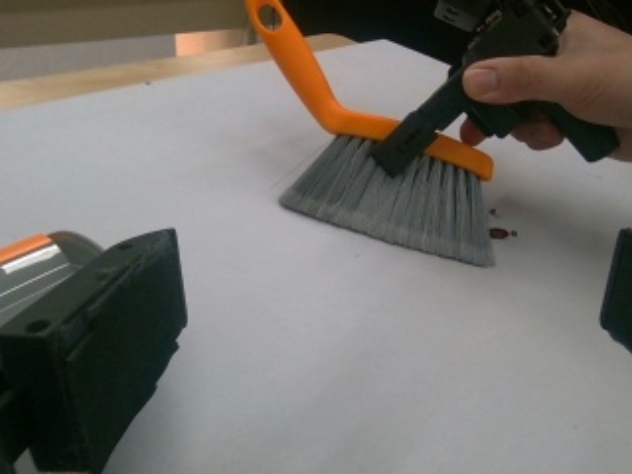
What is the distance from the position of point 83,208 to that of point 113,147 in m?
0.077

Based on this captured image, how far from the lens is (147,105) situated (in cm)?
38.8

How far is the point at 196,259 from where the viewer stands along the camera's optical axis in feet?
0.809

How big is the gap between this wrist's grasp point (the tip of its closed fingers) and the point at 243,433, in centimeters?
10.9

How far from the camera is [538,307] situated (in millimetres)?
247

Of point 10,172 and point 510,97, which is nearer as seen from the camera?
point 510,97

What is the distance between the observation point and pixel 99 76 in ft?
1.533

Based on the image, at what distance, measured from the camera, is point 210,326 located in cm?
21.2

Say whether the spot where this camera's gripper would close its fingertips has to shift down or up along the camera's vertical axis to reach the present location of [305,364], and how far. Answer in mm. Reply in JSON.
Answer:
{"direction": "down", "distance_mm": 58}

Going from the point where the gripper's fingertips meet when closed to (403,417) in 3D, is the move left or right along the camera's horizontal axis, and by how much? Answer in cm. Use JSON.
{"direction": "right", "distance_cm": 2.0}

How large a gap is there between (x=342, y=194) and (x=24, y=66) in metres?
1.467

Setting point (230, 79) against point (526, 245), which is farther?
point (230, 79)

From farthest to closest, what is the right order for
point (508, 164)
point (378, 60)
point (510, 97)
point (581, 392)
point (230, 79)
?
1. point (378, 60)
2. point (230, 79)
3. point (508, 164)
4. point (510, 97)
5. point (581, 392)

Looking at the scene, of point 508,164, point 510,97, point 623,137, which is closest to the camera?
point 510,97

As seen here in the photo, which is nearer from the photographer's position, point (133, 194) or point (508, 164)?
point (133, 194)

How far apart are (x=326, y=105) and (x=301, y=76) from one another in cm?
2.5

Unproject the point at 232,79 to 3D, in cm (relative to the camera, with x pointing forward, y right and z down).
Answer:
(45.9, -8.7, -16.6)

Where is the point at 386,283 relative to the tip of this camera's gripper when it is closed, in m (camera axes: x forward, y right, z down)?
(0.138, 0.023, 0.025)

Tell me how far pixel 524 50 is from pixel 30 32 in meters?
1.504

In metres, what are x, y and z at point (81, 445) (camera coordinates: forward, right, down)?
(0.064, -0.033, 0.030)

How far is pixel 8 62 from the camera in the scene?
131.1 cm

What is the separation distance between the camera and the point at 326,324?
8.68 inches

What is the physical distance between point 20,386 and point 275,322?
0.526 feet

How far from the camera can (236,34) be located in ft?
5.750

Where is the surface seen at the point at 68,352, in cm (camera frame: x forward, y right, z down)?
(6.1, -3.4, 1.6)

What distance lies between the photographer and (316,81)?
0.937 ft

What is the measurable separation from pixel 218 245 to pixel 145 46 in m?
1.572
